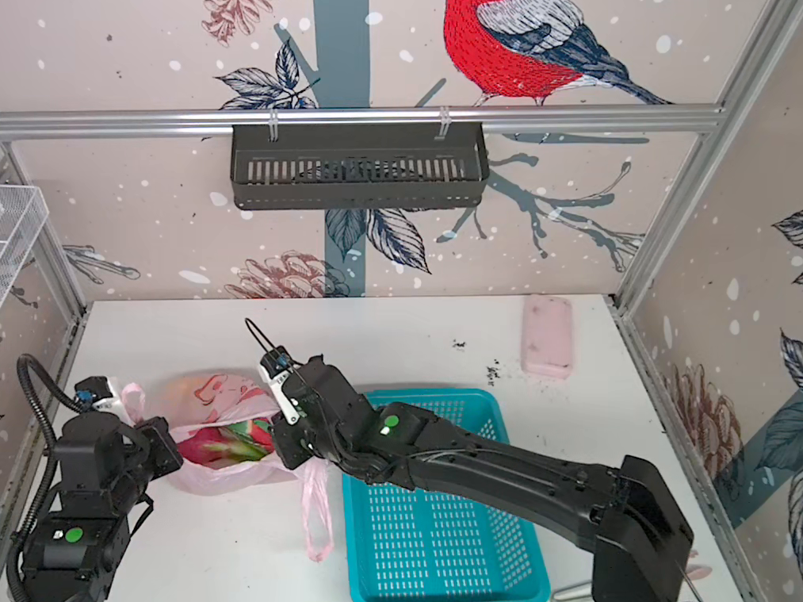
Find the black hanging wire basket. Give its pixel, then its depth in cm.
(273, 170), 97.3 cm
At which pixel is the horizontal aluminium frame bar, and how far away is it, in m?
(0, 122), 0.957 m
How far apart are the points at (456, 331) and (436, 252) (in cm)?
17.5
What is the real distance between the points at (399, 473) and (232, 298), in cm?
79.4
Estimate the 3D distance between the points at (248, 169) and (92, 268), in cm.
46.9
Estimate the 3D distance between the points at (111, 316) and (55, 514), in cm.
75.2
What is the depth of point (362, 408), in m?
0.639
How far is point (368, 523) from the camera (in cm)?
91.6
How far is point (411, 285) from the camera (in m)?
1.276
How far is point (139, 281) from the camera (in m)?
1.250
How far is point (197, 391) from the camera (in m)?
0.960
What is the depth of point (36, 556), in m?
0.532
